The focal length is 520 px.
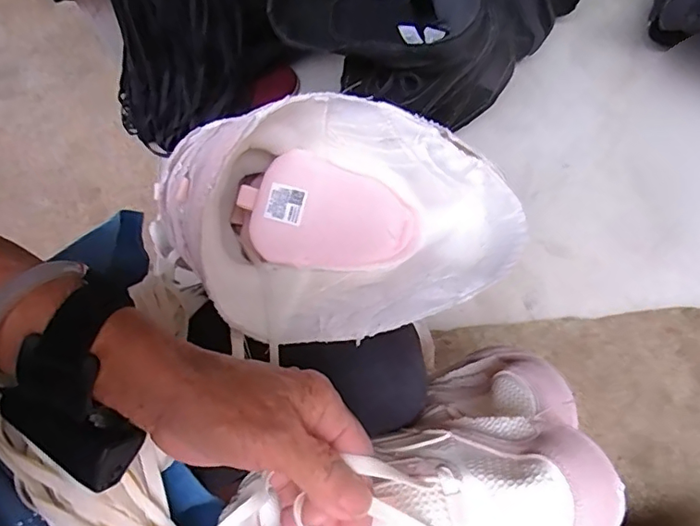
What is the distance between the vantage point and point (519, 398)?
14.20 inches

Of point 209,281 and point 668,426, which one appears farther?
point 668,426

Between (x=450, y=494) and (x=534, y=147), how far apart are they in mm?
623

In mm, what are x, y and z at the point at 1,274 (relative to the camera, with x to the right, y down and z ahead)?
(-158, 5, 235)

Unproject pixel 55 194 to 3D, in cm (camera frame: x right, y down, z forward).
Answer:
(-46.9, -10.8, 82.5)

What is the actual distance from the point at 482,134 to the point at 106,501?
0.672m

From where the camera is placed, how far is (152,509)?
30.5 cm

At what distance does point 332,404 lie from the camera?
25.1 centimetres

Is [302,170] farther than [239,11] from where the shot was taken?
No

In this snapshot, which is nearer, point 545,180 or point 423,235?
point 423,235

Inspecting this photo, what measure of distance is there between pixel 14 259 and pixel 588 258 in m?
0.694

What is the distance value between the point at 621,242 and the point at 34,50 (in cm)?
97.3

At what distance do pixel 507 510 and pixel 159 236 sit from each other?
401 millimetres

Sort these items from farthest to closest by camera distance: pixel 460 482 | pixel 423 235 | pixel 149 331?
1. pixel 423 235
2. pixel 460 482
3. pixel 149 331

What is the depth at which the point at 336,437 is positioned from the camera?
0.250 meters

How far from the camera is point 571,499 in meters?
0.271

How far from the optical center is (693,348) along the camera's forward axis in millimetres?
710

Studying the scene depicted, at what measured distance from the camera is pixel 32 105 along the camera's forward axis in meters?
0.867

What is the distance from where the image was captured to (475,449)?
30.8 cm

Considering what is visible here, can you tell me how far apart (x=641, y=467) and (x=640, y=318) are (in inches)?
7.54

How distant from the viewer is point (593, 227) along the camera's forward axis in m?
0.747

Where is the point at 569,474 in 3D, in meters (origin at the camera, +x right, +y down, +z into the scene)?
(0.114, 0.110, 0.275)

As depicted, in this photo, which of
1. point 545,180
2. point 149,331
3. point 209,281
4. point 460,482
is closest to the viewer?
point 149,331
